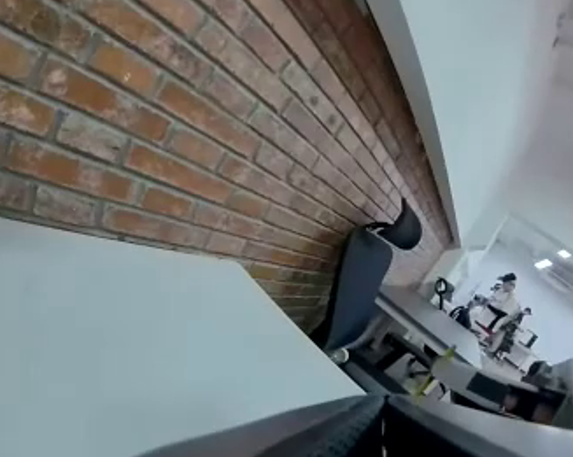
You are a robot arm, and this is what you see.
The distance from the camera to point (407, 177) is 1120 millimeters.
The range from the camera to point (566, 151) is 1912 millimeters.
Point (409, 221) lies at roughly 941 millimeters from the camera.
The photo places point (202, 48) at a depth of 448 millimeters.
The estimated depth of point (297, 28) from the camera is 510 millimeters.
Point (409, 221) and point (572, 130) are 2697 millimeters apart.
